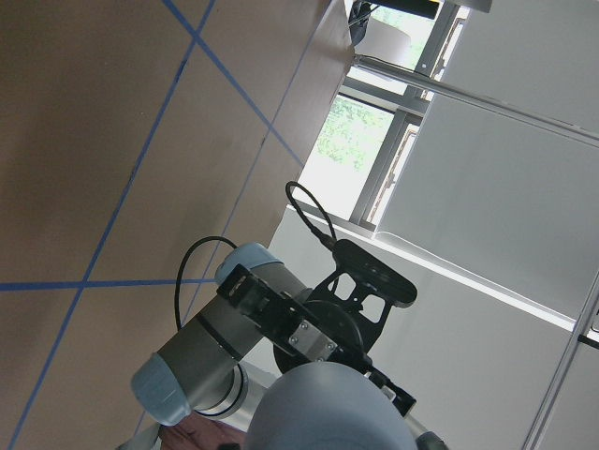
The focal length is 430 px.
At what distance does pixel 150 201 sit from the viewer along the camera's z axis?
2.304ft

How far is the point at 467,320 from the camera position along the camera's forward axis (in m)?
2.333

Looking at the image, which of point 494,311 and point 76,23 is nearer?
point 76,23

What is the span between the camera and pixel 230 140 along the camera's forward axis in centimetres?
87.0

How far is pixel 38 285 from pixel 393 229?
7.075 ft

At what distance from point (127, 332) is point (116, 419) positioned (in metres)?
0.243

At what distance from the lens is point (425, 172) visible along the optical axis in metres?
2.495

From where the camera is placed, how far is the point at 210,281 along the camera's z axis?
3.539 feet

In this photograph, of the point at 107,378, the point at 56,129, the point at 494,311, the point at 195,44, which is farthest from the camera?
the point at 494,311

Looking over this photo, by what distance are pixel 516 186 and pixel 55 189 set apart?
7.797 feet

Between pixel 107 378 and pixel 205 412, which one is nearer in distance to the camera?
pixel 205 412

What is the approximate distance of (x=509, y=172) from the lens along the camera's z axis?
2.386m

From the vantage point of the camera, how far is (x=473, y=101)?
4.291 ft

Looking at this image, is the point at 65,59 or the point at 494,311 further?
the point at 494,311

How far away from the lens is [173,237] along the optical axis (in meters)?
0.824

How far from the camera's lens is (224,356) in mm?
585

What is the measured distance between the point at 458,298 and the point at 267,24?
1952 millimetres

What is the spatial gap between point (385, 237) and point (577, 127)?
1.368 metres

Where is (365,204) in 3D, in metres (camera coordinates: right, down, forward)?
(0.415, -0.138, 2.732)

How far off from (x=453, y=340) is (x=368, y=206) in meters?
0.927

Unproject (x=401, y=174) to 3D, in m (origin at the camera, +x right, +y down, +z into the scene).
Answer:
(0.591, -0.303, 2.532)

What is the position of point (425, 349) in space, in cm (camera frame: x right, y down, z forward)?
(68.7, 66.7, 237.3)

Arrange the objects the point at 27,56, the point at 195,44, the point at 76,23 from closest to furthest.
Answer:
1. the point at 27,56
2. the point at 76,23
3. the point at 195,44
